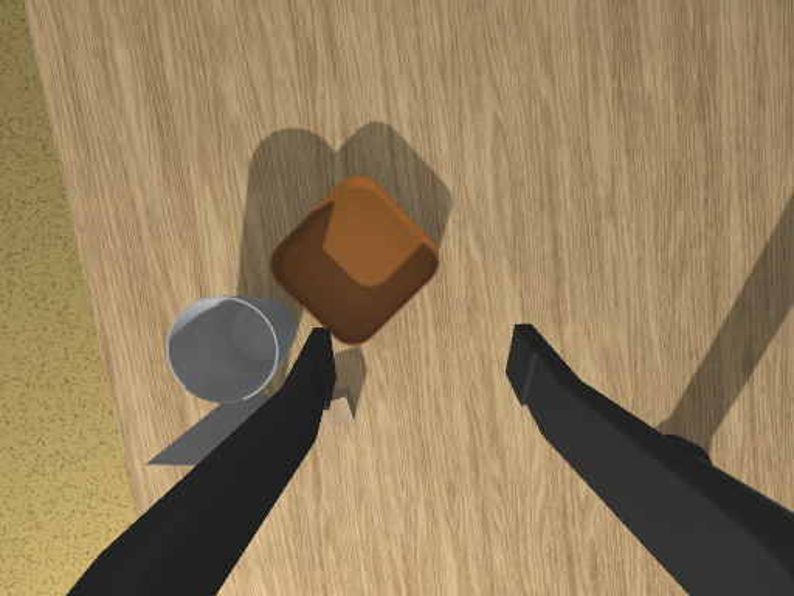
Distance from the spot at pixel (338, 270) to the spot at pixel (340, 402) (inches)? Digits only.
5.9
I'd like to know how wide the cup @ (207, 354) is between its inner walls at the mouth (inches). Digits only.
3.6
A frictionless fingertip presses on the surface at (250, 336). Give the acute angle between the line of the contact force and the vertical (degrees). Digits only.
0
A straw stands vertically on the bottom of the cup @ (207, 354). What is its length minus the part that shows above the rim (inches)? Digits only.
3.6
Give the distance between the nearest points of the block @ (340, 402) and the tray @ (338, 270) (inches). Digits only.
2.3
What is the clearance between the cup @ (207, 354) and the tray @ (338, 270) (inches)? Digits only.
0.7
